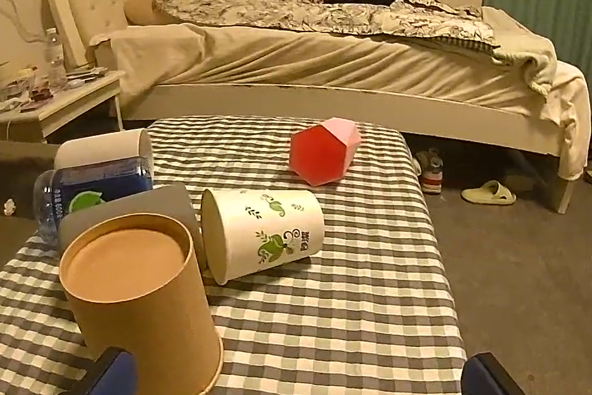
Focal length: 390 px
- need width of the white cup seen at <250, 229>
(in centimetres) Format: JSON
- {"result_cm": 5.6}
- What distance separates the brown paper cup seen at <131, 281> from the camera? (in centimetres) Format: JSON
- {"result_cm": 17.7}
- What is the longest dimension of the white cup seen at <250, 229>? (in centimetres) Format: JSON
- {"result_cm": 8.9}
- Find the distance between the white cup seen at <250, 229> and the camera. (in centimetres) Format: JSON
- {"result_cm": 26.3}
